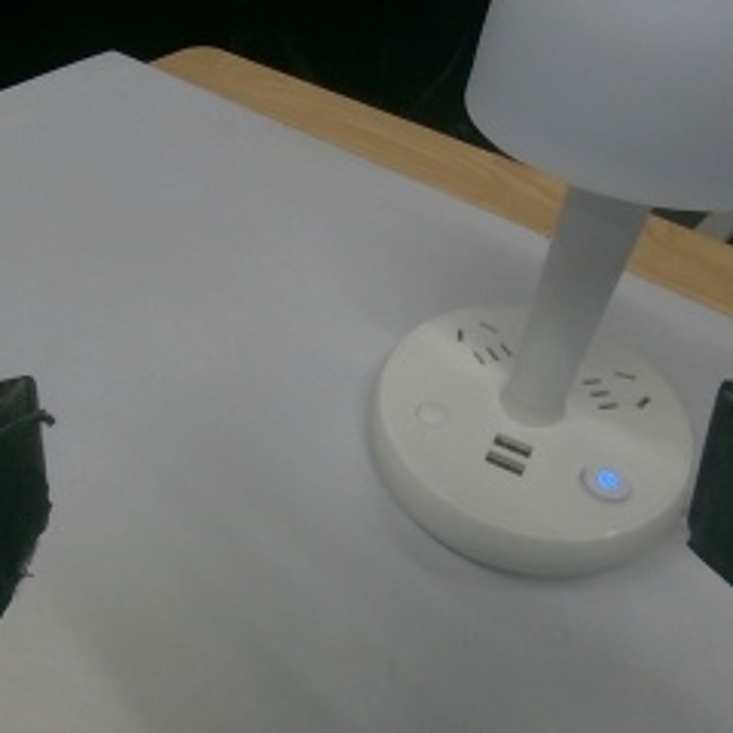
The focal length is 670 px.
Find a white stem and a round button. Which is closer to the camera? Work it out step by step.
White stem: pixel (597, 230), depth ≈ 18.3 cm
Round button: pixel (606, 484), depth ≈ 22.0 cm
Compare the depths: 18.3 < 22.0
Closer to the camera: white stem
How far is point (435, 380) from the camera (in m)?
0.255
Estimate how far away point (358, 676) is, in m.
0.209
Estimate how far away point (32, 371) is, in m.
0.298
